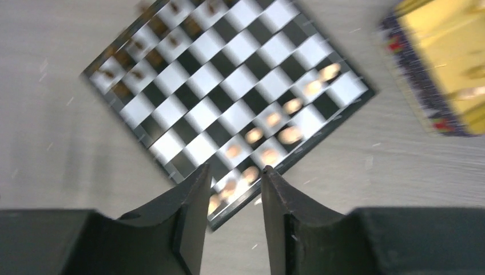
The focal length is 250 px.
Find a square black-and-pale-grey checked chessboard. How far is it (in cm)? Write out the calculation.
Pixel: (204, 71)
Opposite edges: (147, 148), (306, 15)
Size in the image = sqrt((306 - 147)**2 + (148 - 15)**2) = 207 px
True size ~ 26.9 cm
Distance from the camera = focal length * true size / size in the image = 250 * 26.9 / 207 = 32.5 cm
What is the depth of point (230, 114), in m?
0.320
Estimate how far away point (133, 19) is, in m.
0.345
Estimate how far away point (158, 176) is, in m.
0.346
